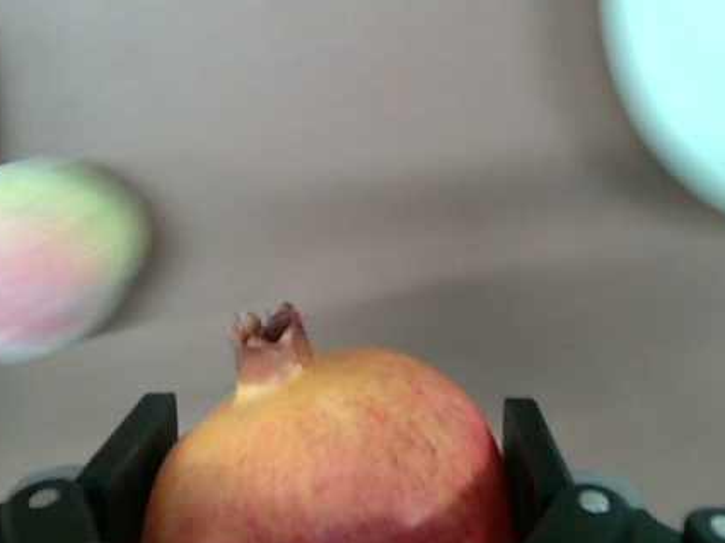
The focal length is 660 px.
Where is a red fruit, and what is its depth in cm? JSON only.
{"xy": [347, 467], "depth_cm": 11.1}
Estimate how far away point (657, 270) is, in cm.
32.6
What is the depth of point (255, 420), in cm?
12.1
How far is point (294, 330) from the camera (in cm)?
13.3
